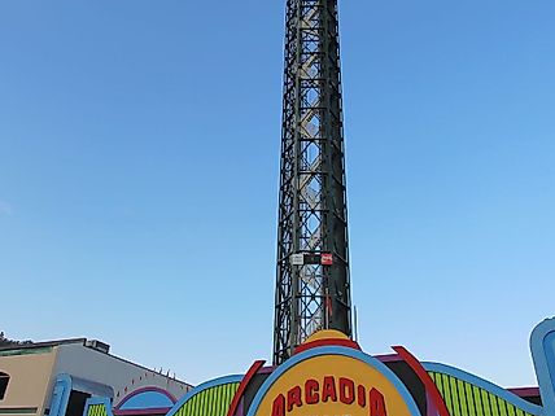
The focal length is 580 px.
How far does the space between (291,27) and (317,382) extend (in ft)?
93.1

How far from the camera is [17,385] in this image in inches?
1208

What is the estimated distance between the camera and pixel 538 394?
1913 cm

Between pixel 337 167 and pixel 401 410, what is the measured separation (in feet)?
66.5

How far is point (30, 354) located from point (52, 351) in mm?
1762

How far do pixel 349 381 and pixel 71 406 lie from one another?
16013mm

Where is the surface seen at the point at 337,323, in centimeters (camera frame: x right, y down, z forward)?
(331, 635, 3278)

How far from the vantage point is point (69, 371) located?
30721 millimetres

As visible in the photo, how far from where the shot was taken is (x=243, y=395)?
2287 cm

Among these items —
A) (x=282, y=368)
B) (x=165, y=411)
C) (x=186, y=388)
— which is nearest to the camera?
(x=282, y=368)

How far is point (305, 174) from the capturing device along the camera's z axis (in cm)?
3643

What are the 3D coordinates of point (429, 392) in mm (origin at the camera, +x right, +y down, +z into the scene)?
(4913, 5919, 19353)

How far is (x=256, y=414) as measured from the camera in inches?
863

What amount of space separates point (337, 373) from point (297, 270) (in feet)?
43.5

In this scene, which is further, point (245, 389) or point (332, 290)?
point (332, 290)

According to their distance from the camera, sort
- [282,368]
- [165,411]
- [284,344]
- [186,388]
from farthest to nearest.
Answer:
[186,388] → [284,344] → [165,411] → [282,368]

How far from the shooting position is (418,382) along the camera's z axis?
19.9m

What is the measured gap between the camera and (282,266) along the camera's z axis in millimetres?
34835

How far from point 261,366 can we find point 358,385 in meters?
4.45

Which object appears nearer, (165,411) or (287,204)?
(165,411)

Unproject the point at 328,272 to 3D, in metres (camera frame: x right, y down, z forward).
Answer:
(2.91, 3.66, 33.76)

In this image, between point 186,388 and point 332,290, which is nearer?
point 332,290

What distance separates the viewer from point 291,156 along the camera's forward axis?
3756 cm
